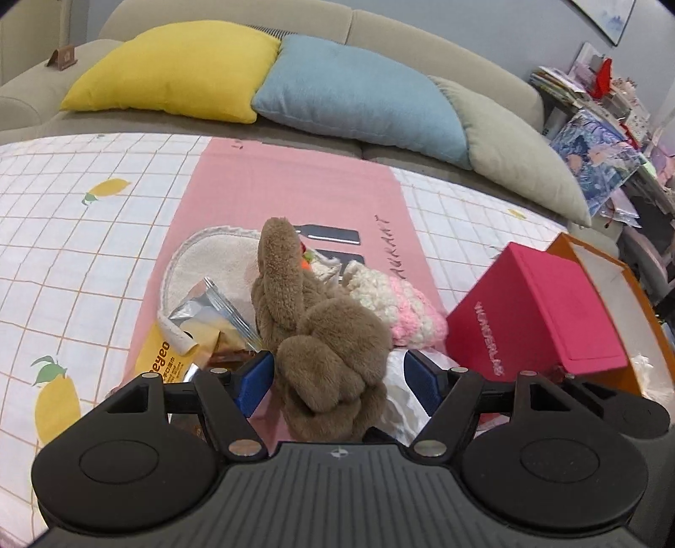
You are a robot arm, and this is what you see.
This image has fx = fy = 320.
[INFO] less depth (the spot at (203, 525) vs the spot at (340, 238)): The spot at (203, 525).
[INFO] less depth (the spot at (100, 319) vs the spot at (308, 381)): The spot at (308, 381).
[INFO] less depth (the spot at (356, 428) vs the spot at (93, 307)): The spot at (356, 428).
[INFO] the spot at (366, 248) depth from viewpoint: 14 inches.
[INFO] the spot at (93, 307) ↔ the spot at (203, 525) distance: 10 inches.
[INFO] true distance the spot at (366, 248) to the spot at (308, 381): 9 inches.
